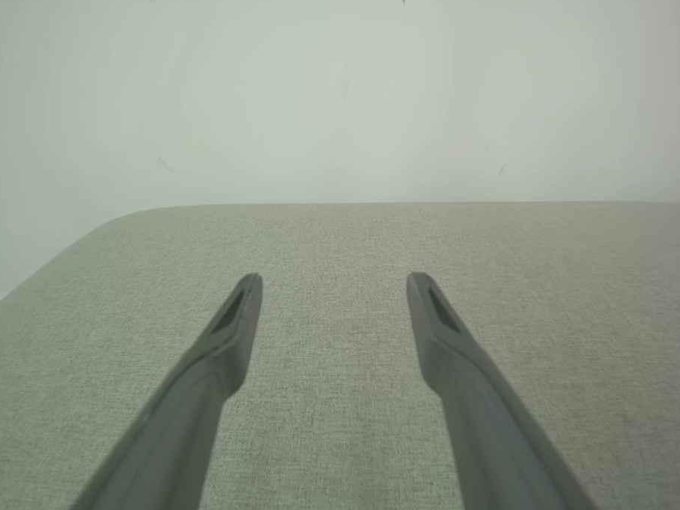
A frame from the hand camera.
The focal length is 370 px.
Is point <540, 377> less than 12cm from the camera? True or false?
false
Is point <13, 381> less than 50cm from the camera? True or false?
true
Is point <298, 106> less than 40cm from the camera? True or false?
false
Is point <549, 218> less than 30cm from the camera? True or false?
false
